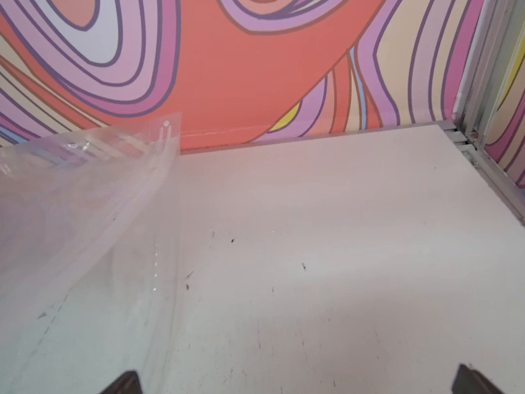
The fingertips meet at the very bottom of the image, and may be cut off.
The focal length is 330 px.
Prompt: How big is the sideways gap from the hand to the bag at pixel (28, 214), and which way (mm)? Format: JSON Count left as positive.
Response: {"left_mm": 284}

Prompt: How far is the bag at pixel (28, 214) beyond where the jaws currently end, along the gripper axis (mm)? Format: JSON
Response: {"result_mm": 229}

